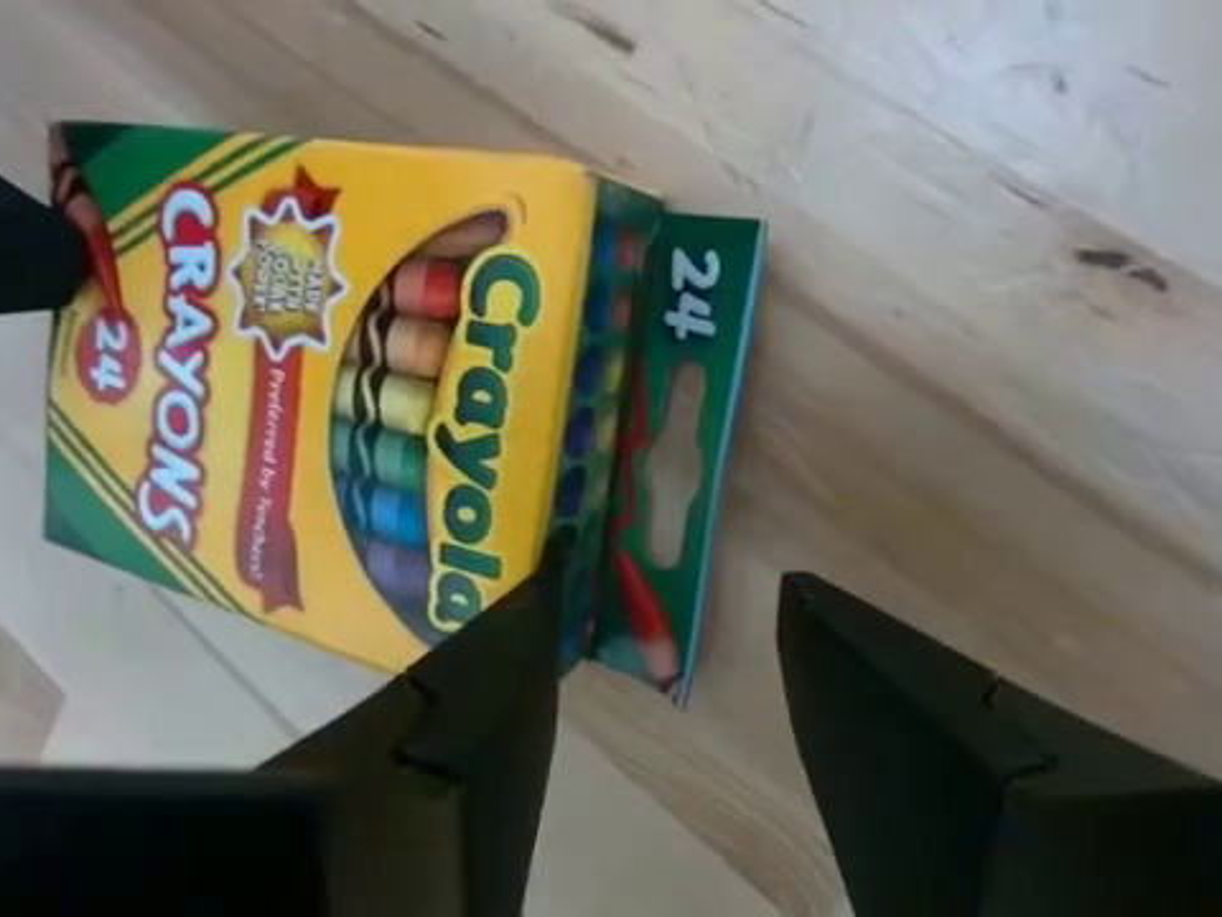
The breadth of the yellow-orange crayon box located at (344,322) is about 7.1 centimetres.
